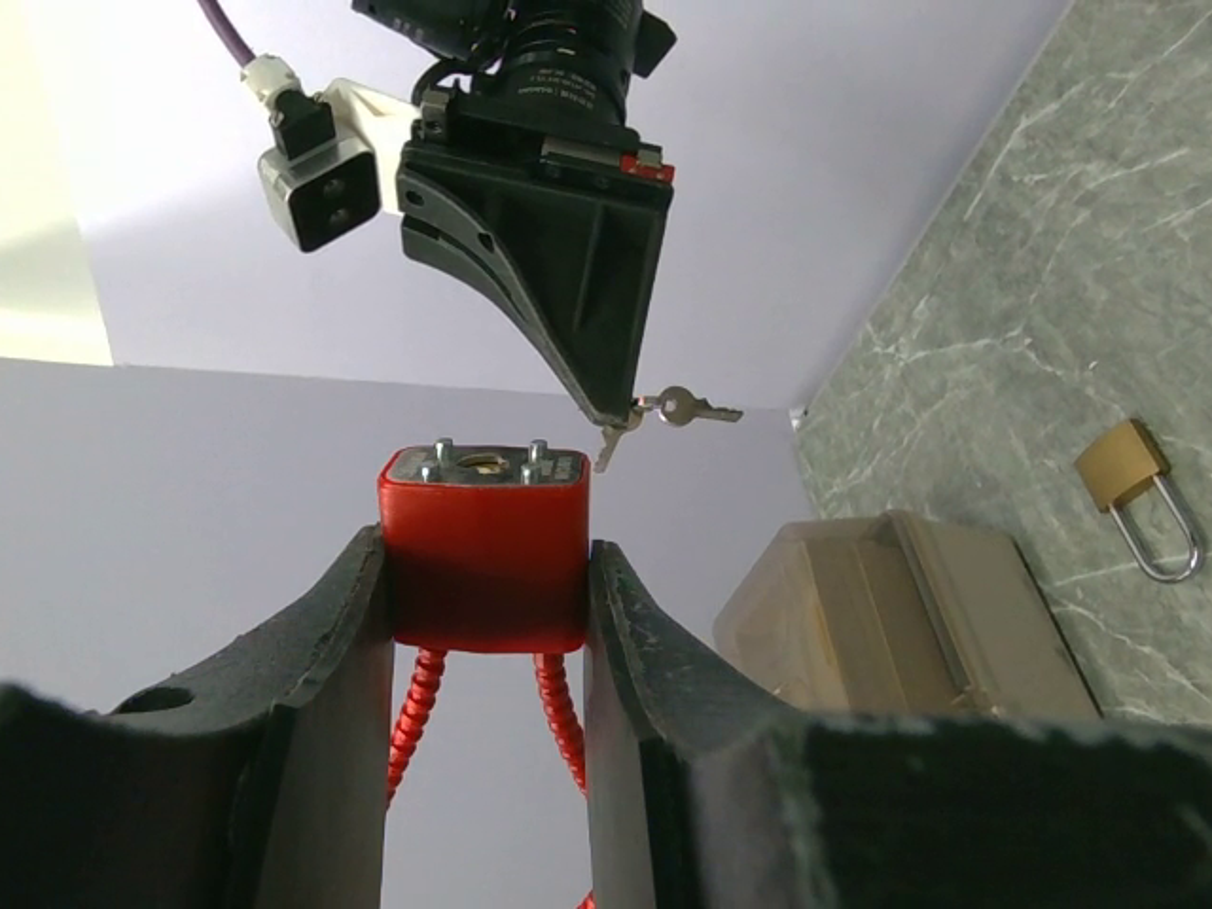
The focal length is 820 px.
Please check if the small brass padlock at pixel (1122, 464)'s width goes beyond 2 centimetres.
Yes
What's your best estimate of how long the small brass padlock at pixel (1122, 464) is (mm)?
111
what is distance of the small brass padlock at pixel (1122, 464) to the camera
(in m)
0.577
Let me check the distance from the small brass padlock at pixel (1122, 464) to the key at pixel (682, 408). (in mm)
461
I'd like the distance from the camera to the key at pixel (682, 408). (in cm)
29.6
